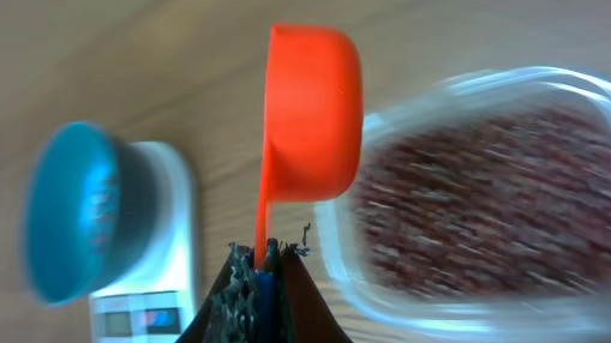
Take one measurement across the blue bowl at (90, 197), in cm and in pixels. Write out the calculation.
Actual size ≈ 14.0 cm
Edges: (78, 297), (101, 130)
Size in the image = sqrt((101 - 78)^2 + (297 - 130)^2) = 169 px
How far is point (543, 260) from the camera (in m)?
0.19
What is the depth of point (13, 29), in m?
0.59
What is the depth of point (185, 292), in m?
0.36
